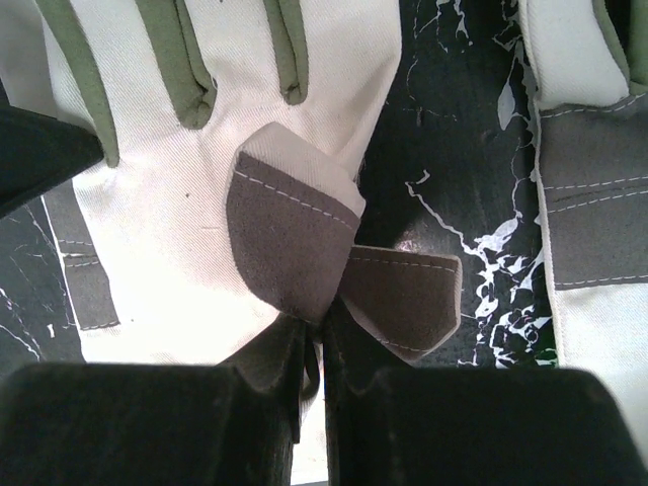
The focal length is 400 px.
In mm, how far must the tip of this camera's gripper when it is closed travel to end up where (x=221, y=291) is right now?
41

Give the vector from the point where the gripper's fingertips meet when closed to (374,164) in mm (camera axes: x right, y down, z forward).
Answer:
(23, -53, 13)

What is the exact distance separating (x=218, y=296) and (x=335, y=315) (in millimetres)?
66

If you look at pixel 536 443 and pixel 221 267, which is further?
pixel 221 267

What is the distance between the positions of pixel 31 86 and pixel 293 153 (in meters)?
0.123

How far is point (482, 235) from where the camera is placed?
0.172m

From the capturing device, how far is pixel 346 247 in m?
0.109

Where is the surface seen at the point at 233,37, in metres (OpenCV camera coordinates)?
(-0.030, -0.068, 0.128)

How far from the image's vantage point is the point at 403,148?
159 millimetres

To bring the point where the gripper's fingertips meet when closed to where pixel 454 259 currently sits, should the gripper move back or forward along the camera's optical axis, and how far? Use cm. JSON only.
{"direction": "back", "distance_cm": 2.3}

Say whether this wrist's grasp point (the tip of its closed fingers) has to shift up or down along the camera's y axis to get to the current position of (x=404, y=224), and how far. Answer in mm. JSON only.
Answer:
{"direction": "up", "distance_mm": 30}

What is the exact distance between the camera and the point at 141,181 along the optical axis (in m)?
0.143

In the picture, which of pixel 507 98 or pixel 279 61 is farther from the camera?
pixel 507 98

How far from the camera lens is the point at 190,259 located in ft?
0.504

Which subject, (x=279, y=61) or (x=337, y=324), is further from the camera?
(x=279, y=61)

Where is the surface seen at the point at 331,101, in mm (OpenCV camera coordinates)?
(2, -49, 132)

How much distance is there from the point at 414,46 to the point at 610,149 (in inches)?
3.20

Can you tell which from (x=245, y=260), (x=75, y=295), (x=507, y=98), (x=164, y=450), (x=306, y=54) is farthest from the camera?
(x=75, y=295)

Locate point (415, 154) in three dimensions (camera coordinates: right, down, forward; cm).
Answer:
(3.7, -3.7, 16.0)

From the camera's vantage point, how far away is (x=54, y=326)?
20.4cm

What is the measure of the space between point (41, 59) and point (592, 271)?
0.229 m

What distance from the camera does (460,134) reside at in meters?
0.156

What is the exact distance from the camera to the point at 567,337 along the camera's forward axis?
0.166m

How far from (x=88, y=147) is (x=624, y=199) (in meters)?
0.198

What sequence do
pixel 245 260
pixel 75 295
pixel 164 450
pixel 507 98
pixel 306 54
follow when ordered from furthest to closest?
pixel 75 295, pixel 507 98, pixel 306 54, pixel 245 260, pixel 164 450

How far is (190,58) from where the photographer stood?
12.9cm
